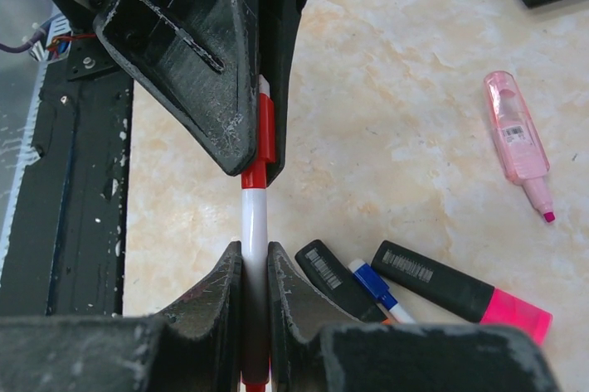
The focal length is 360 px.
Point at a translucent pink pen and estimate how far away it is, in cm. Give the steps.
Pixel: (517, 141)
Edges: (492, 72), (545, 219)
Size in the image = √((545 − 492)² + (219 − 72)²) = 156 px
Real size ≈ 11.5 cm
Depth = focal length × real size / size in the image = 360 × 11.5 / 156 = 26.5 cm
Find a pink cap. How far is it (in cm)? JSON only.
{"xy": [509, 311], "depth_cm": 21.2}
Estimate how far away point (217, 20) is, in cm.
12.4
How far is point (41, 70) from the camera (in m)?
0.447
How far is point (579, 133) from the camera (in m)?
0.266
